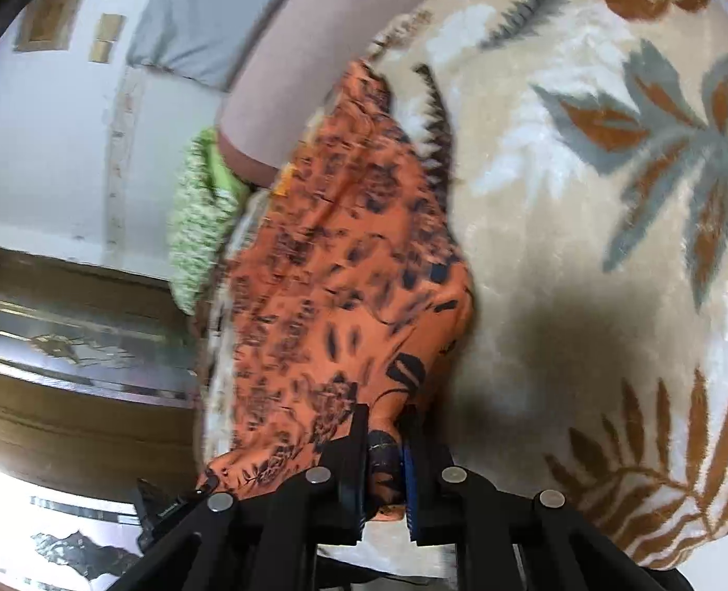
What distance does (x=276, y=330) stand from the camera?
0.416m

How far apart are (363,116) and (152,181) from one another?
105.4 cm

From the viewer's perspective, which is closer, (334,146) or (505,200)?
(505,200)

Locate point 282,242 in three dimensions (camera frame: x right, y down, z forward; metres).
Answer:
(-0.121, -0.080, 0.463)

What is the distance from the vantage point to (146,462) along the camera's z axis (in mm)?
906

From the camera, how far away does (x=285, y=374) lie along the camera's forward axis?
1.177 ft

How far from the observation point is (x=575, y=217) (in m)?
0.130

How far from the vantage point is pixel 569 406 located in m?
0.115

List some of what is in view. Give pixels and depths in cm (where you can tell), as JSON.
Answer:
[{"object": "wooden cabinet", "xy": [63, 377]}, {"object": "blanket", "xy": [609, 252], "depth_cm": 11.4}]

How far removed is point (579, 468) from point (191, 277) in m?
0.996

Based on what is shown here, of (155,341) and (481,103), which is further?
(155,341)

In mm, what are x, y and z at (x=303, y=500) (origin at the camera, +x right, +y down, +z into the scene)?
(-16, 50, 66)

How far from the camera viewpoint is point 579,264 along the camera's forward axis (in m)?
0.126

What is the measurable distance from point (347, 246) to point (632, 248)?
0.246 metres

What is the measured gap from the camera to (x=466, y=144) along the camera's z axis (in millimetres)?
208

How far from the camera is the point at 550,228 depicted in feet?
0.460

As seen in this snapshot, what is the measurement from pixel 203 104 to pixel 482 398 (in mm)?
1076
